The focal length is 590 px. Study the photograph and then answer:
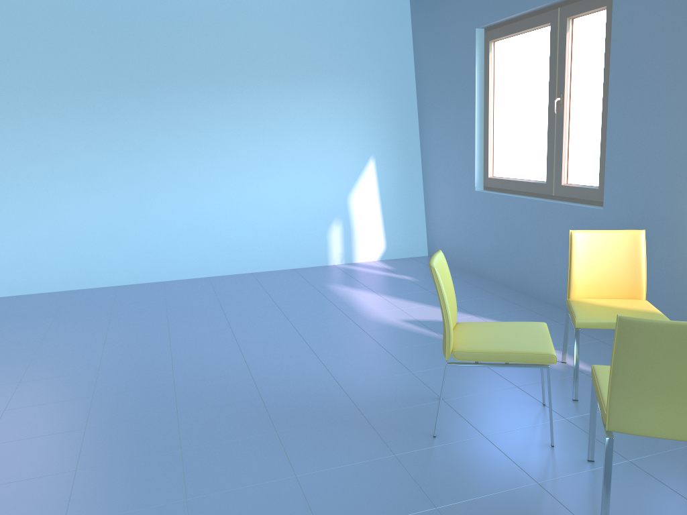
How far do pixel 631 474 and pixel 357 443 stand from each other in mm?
996

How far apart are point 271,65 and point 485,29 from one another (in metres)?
1.89

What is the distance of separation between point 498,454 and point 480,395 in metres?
0.52

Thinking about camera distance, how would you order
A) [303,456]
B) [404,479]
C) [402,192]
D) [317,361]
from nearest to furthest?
[404,479] < [303,456] < [317,361] < [402,192]

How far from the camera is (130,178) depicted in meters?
5.06

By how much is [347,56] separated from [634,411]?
4.57m

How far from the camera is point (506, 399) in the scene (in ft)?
8.88

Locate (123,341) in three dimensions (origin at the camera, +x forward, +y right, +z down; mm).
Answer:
(3722, -1379, 527)

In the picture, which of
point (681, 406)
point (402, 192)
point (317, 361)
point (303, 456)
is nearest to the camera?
point (681, 406)

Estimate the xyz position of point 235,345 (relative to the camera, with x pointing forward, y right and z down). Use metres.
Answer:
(3.58, -0.65, 0.53)

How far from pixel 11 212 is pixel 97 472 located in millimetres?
3394

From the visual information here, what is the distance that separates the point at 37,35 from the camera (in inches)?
188

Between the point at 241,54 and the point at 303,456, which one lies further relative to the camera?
the point at 241,54

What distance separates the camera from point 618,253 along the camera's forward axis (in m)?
2.89

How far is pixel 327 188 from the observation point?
556 cm

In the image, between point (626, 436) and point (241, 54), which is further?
point (241, 54)

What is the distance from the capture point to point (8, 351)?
3.64m

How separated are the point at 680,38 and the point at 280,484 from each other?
9.05ft

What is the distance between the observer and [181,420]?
2.63 meters

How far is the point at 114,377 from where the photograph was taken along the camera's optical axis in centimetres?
316

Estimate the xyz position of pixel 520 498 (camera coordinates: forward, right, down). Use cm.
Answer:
(198, 59, 80)

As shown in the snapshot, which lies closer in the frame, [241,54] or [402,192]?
[241,54]

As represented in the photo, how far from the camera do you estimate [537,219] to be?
13.6 ft
